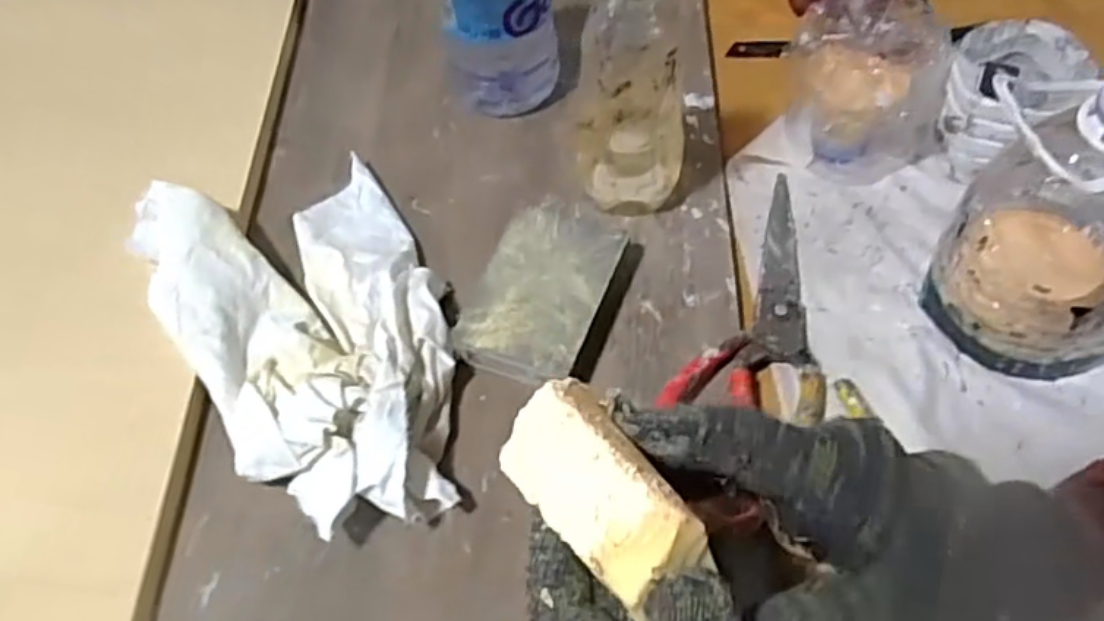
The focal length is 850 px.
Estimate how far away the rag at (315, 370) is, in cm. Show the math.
Opposite edges: (328, 197), (328, 541)
Real span ≈ 18.4 cm
Span in pixels = 541 - 197 = 344 px
Distance = focal length * real span / span in pixels = 850 * 18.4 / 344 = 45.5 cm
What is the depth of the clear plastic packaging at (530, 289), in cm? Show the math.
Opposite edges: (577, 204), (501, 375)
Real span ≈ 10.5 cm
Span in pixels = sqrt((577 - 501)^2 + (375 - 204)^2) = 187 px
Distance = focal length * real span / span in pixels = 850 * 10.5 / 187 = 47.7 cm
